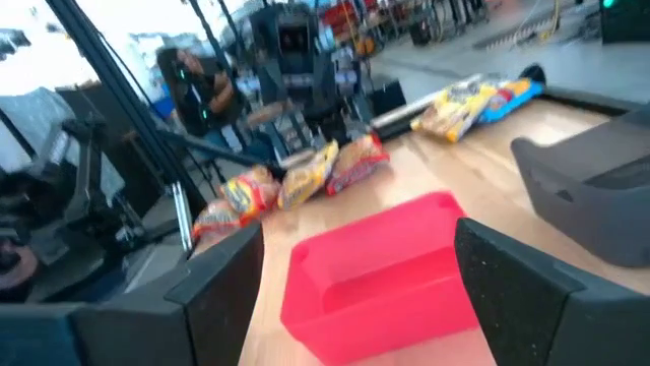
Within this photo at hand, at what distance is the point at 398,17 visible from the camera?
461.0 cm

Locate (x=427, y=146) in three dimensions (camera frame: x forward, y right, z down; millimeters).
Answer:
(608, 190, -68)

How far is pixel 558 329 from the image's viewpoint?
66 millimetres

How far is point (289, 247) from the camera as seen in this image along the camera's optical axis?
510 mm

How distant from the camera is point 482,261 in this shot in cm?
9.1

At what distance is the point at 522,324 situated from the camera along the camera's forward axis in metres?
0.076

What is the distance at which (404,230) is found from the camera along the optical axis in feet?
1.195

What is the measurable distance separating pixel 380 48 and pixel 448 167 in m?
4.698

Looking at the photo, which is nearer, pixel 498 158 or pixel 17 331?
pixel 17 331

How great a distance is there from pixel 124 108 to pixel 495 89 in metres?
0.708

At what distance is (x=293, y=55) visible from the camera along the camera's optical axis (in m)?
0.469

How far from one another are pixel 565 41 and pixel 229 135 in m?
3.487

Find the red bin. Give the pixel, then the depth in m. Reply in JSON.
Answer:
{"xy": [381, 268], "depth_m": 0.380}

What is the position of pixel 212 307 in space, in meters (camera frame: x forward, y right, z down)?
(0.068, -0.023, 0.025)

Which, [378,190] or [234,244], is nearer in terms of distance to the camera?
[234,244]

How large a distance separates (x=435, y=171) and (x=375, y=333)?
318mm

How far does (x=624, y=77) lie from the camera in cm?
224.3

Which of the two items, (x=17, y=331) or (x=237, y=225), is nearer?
(x=17, y=331)
